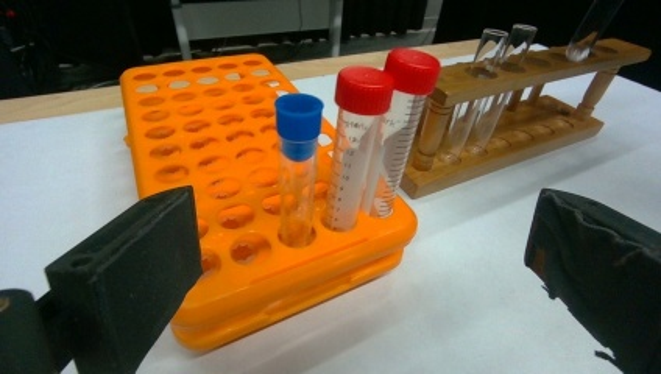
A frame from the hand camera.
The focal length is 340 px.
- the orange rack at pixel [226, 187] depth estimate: 18.3 centimeters
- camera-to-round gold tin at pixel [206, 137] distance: round gold tin not found
